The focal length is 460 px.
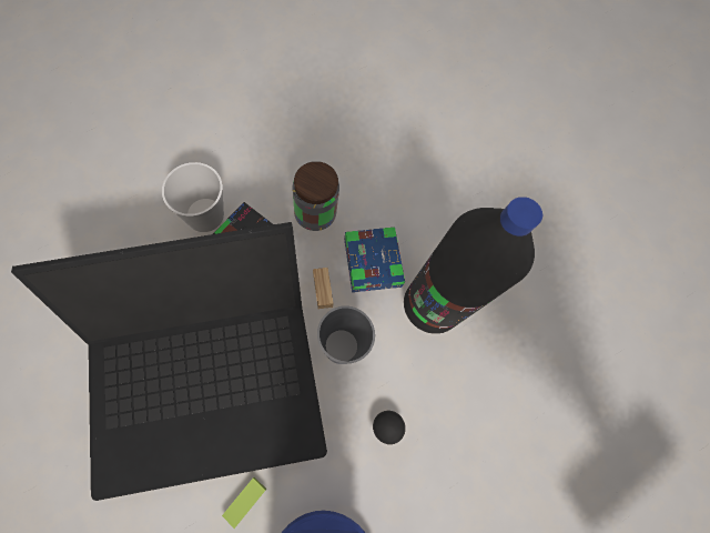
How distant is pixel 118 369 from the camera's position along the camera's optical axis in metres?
0.614

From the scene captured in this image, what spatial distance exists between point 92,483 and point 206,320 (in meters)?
0.251

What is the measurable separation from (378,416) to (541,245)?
1.222 ft

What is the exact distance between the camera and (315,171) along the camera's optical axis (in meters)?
0.641

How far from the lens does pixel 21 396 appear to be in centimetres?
60.0

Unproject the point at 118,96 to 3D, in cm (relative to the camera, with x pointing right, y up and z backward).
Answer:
(-41.6, 29.9, -77.4)

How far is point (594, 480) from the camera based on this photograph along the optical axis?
64.3 cm

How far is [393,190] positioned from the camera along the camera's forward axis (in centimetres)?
76.0

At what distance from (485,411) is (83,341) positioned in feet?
1.896

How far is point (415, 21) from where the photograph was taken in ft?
2.899

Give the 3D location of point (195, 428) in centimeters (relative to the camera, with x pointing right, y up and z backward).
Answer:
(-21.4, -21.6, -60.1)

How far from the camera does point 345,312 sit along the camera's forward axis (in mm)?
607

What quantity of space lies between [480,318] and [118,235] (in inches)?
22.36

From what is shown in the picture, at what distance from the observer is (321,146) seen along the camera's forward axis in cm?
77.6

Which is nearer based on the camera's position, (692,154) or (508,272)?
(508,272)

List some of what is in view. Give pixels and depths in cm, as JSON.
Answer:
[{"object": "bottle", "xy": [473, 264], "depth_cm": 45.9}, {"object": "jar", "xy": [315, 195], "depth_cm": 62.8}, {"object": "ball", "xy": [388, 428], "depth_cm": 59.7}, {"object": "box", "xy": [374, 260], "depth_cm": 68.7}]

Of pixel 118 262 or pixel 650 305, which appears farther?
pixel 650 305

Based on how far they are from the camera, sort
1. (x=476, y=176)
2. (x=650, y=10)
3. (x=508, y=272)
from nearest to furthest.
(x=508, y=272)
(x=476, y=176)
(x=650, y=10)
